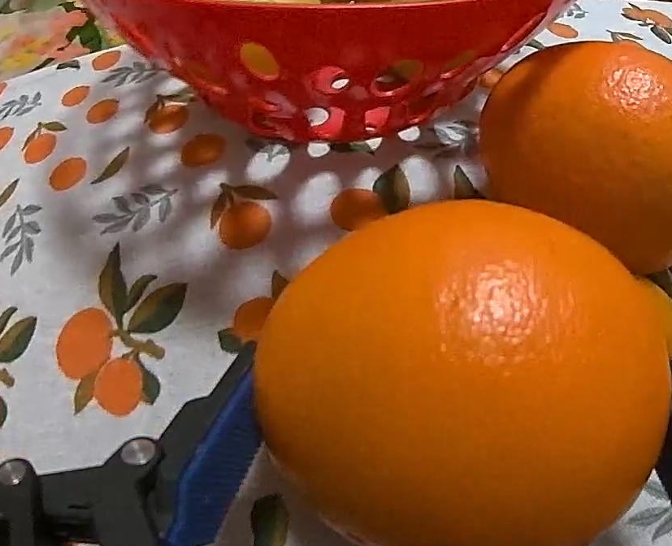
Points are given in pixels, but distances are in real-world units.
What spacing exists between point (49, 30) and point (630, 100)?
3.440 ft

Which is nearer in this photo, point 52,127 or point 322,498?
point 322,498

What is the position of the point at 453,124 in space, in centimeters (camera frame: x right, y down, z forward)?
(5.2, -6.6, 21.2)

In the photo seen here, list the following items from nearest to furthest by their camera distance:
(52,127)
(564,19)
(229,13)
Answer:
(229,13)
(52,127)
(564,19)

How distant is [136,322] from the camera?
6.45 inches

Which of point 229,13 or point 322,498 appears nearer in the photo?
point 322,498

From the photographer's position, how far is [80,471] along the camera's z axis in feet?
0.256

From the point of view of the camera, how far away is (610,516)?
7.3 cm

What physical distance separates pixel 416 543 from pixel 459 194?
14.2cm

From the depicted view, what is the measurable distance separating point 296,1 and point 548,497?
19.1 cm

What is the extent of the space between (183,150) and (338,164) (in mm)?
72

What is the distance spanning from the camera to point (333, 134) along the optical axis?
0.189 m

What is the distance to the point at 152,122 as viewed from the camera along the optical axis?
226mm

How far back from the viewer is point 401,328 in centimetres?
7.4

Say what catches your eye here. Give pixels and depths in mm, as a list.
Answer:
- red perforated basket (339,55): 121 mm

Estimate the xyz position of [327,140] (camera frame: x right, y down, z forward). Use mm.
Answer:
(-4, -52, 194)

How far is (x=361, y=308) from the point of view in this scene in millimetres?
80

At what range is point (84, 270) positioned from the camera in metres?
0.178
